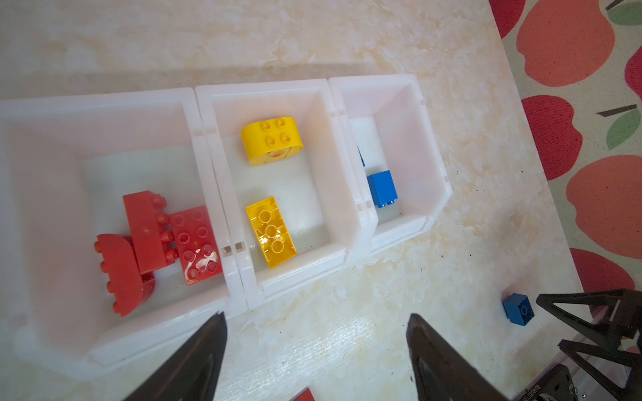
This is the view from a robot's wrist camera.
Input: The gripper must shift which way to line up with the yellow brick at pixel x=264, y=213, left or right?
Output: The answer is left.
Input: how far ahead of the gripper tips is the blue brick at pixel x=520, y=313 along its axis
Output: Looks like 0.170 meters.
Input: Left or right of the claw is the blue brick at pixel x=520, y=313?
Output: I'm going with right.
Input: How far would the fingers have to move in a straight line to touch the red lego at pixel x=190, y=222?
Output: Estimated at 0.170 meters.
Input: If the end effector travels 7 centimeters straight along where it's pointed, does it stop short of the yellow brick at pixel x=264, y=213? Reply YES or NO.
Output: YES
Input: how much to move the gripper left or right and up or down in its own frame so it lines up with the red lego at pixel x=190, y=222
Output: Shift 0.117 meters left and 0.028 meters down.
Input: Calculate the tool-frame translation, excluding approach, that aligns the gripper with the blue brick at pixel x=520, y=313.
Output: It's 0.319 meters right and 0.221 meters down.
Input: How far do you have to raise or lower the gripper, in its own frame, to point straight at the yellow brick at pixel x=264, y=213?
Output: Move the gripper 0.034 meters down.
